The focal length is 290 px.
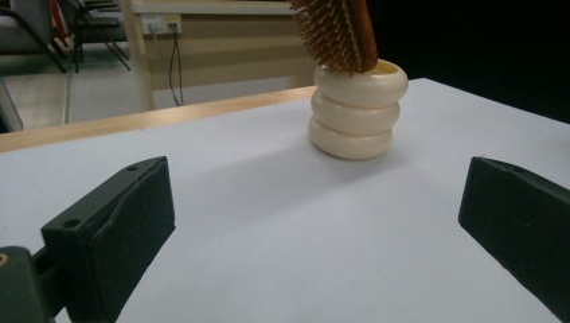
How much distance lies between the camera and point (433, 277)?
210 mm

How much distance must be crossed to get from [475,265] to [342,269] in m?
0.104

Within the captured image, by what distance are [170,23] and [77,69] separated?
6.866ft

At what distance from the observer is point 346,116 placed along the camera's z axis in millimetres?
308

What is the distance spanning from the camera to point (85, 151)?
32.2 centimetres

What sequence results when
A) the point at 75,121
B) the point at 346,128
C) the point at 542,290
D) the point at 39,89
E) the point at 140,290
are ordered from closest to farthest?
the point at 542,290 < the point at 140,290 < the point at 346,128 < the point at 75,121 < the point at 39,89

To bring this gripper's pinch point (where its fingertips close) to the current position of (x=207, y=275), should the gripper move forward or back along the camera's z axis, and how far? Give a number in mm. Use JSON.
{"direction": "forward", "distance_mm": 88}

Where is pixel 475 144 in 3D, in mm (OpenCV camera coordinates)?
(260, -22, 392)

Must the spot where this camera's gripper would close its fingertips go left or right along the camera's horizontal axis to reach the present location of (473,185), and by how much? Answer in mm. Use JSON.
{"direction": "right", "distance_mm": 47}

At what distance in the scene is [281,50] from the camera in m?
1.683

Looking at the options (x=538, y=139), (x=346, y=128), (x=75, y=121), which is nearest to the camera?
(x=346, y=128)

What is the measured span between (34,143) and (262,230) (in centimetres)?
32.6

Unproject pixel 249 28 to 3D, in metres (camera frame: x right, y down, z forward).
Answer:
(-0.182, -0.699, 1.541)

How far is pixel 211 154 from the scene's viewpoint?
1.093 feet

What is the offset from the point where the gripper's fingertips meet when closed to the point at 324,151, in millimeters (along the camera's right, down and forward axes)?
(38, -18, 233)

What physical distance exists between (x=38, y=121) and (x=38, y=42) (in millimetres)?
1119

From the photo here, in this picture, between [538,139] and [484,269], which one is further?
[538,139]

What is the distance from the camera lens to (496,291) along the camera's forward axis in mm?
203

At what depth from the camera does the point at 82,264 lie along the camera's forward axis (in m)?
0.056

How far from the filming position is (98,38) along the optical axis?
3.003 meters

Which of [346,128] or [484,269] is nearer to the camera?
[484,269]

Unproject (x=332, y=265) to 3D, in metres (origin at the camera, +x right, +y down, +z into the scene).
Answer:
(0.036, 0.077, 0.213)

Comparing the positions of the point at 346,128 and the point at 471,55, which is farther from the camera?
the point at 471,55

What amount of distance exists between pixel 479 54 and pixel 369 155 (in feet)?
2.599

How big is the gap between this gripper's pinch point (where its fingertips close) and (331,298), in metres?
0.117

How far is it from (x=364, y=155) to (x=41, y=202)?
316mm

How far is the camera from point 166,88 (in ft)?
4.878
